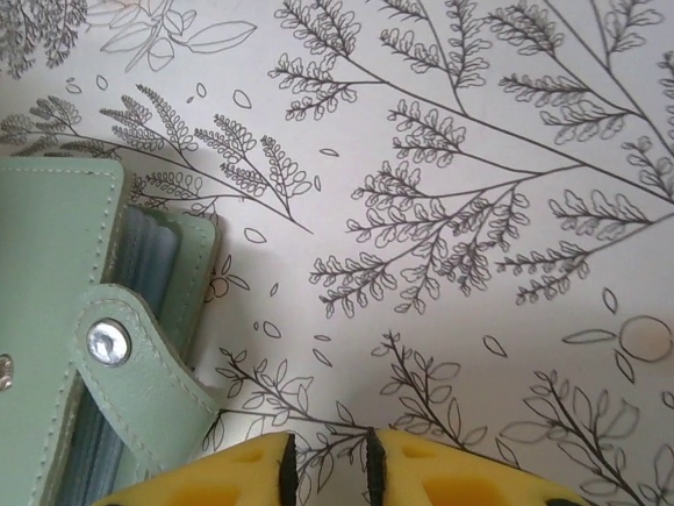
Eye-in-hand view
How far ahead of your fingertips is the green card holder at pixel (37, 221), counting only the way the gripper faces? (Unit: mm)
35mm
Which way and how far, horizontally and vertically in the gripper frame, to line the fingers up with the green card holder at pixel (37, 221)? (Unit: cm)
left by 7.1cm; up by 3.8cm
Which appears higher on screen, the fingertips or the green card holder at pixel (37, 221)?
the green card holder at pixel (37, 221)
